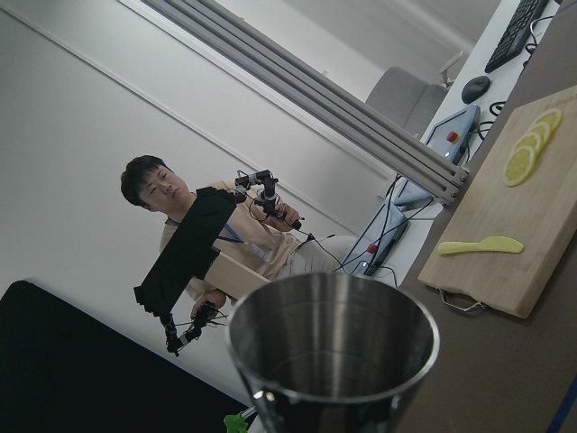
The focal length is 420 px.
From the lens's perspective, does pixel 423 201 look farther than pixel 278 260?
No

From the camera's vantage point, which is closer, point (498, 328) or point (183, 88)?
point (498, 328)

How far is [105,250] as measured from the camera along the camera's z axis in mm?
2452

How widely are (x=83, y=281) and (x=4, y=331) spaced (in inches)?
18.59

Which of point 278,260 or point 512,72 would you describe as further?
point 278,260

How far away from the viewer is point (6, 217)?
7.854 feet

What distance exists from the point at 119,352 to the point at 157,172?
3.920ft

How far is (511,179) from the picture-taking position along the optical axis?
1.884 ft

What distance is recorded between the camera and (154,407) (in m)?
2.35

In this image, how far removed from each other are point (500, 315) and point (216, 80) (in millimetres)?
2454

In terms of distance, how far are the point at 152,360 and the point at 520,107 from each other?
228.9 cm

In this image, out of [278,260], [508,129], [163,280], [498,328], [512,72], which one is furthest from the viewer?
[278,260]

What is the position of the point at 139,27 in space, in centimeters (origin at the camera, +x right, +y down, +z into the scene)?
(-91.8, -117.4, 256.7)

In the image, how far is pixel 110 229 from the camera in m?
2.46

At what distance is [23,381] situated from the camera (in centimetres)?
226.0

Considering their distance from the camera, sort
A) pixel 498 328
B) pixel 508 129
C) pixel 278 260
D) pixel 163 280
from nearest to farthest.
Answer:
pixel 498 328 < pixel 508 129 < pixel 163 280 < pixel 278 260

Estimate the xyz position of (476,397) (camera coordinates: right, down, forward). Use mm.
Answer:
(198, 189, 442)

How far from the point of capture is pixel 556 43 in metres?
0.72

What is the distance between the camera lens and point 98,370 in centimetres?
233.1

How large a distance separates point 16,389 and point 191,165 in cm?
155.6

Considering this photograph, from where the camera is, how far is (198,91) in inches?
102.48

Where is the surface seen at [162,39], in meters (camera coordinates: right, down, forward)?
(-0.778, -1.108, 2.583)

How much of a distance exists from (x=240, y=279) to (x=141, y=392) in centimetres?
147.3
